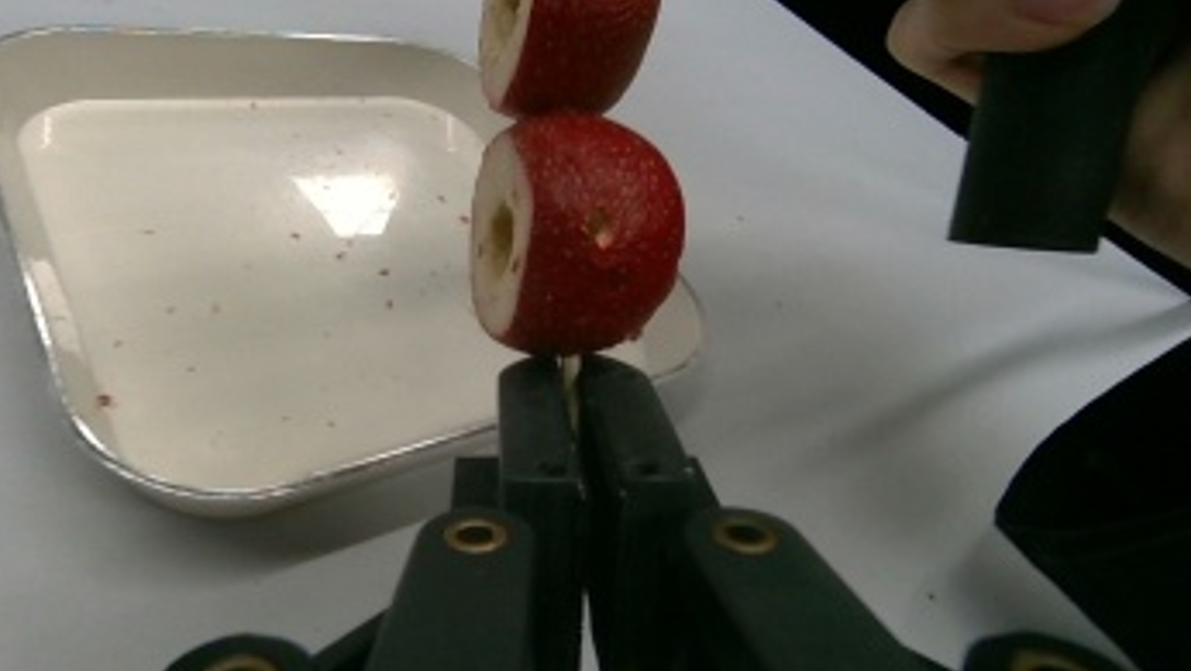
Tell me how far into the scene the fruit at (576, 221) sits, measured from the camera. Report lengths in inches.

3.4 in

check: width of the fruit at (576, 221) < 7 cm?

yes

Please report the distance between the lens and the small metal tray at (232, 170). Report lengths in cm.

20.0 cm

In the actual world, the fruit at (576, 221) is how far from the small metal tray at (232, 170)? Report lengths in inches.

5.6 in

